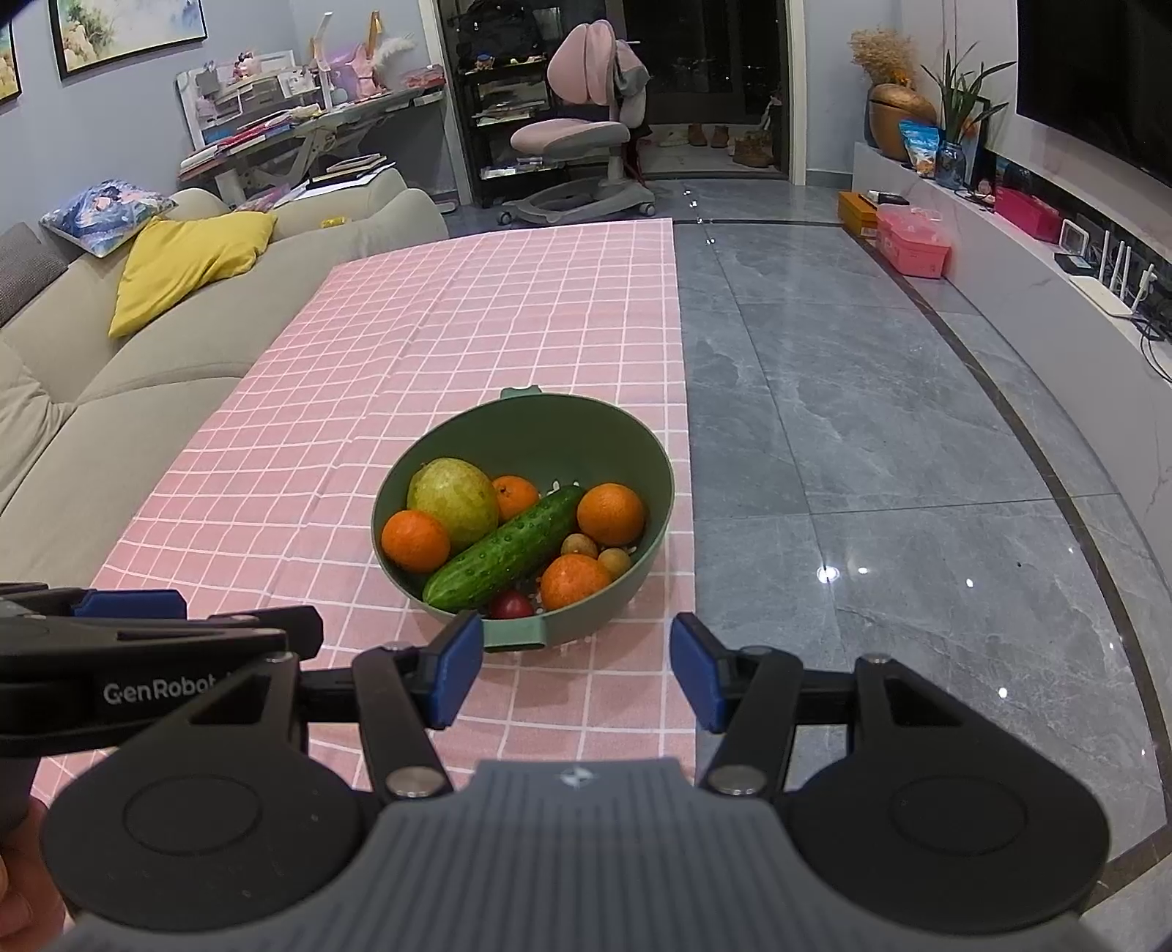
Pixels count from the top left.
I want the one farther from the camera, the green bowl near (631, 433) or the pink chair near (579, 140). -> the pink chair
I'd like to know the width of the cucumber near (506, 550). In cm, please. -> 4cm
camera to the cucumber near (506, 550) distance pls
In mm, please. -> 350mm
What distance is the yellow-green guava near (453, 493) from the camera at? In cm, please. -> 36cm
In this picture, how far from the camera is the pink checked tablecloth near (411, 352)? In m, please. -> 0.65m
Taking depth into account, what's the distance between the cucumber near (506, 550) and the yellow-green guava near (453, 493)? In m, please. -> 0.05m
